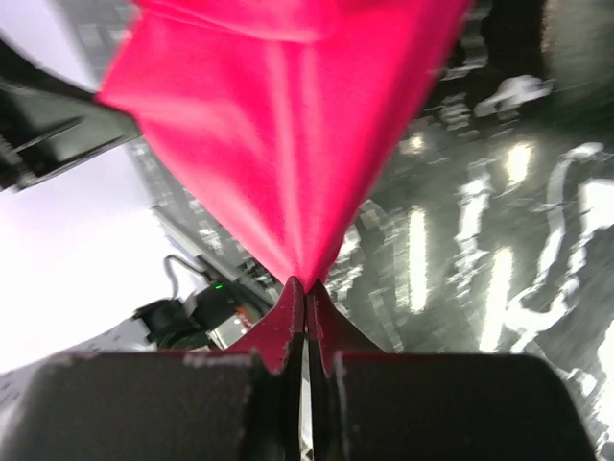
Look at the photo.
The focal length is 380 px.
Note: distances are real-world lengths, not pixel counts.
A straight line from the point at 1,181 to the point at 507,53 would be 28.5 cm long.
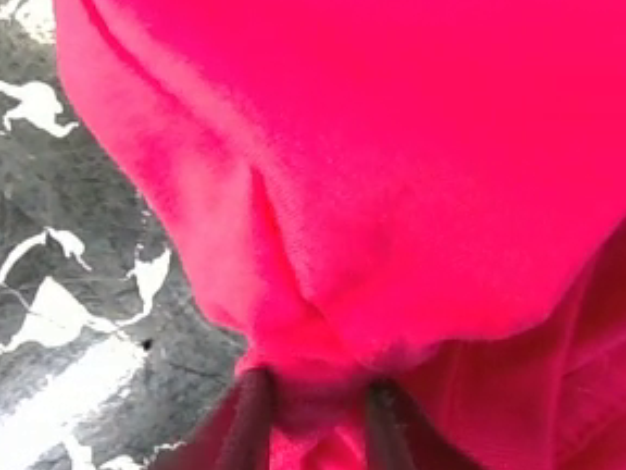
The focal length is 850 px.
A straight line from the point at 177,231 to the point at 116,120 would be 2.2 cm long.
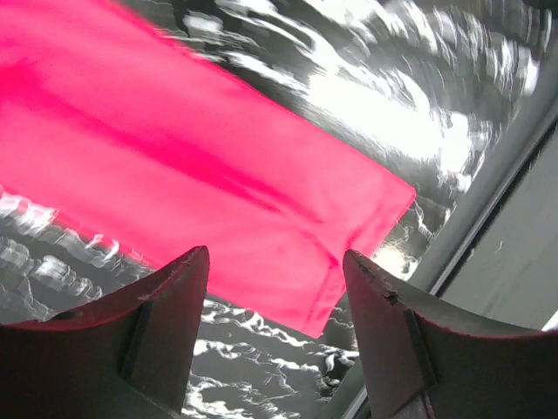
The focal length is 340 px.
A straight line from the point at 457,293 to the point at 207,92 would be 32.7 cm long.
